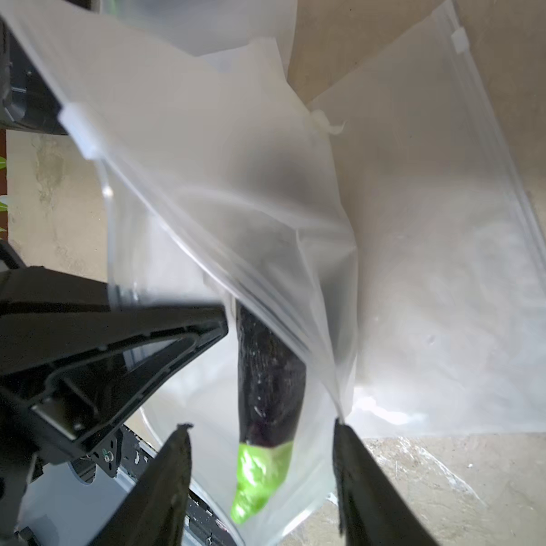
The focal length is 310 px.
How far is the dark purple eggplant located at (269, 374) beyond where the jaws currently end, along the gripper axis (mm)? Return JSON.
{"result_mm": 30}

